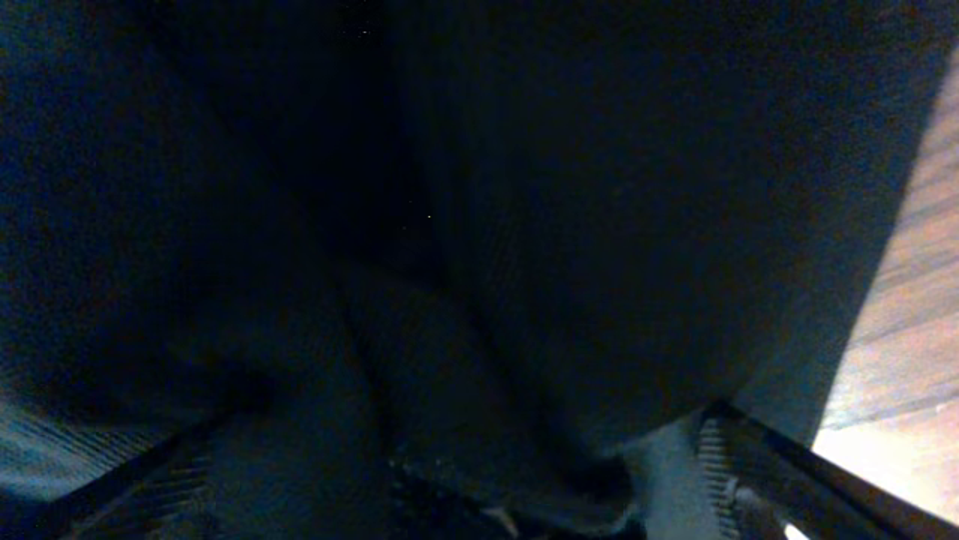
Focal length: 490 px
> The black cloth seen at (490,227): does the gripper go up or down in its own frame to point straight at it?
up
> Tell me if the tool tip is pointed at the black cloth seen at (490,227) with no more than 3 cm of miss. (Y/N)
N
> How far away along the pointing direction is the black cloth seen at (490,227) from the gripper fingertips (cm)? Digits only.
0.7
